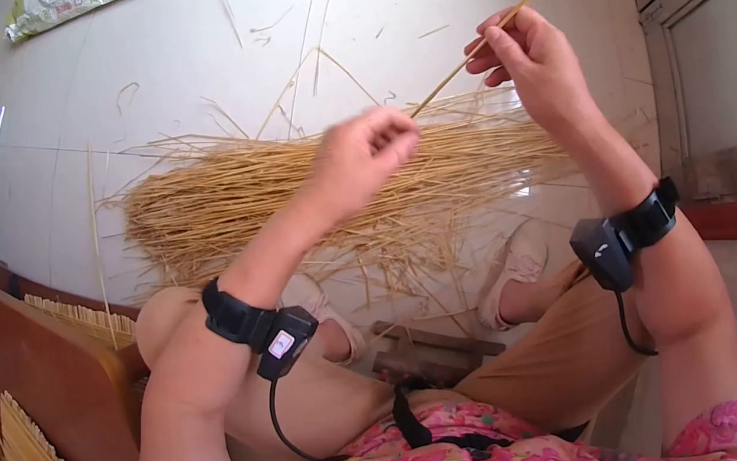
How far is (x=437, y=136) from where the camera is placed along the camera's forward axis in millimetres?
672

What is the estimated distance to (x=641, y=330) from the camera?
28.0cm

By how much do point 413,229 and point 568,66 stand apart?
0.510 m

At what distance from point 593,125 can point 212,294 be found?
1.086 ft

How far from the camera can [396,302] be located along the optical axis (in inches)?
28.65

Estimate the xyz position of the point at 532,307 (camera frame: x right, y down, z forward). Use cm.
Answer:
(26.4, 13.3, 54.2)

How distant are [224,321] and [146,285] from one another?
63.3 centimetres

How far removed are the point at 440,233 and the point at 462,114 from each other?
0.814 feet

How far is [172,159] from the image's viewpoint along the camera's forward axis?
73.5 cm

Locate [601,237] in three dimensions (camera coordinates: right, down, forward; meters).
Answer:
(0.178, 0.011, 0.239)

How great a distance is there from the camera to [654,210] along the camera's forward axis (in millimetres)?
217

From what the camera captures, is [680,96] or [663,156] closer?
[680,96]

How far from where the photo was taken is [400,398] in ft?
1.370

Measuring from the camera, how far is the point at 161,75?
0.744 m

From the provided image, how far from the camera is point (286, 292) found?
0.709 metres

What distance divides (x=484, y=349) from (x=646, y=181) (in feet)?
1.779

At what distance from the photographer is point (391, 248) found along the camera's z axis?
0.722 m

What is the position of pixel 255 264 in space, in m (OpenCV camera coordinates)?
(-0.091, 0.029, 0.284)

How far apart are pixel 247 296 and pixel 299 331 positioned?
0.051 meters
